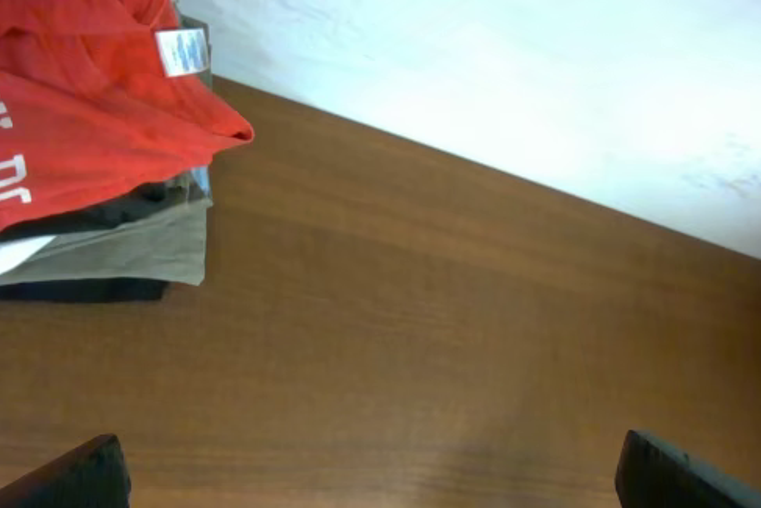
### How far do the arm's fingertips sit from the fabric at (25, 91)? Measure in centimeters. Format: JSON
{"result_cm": 41.4}

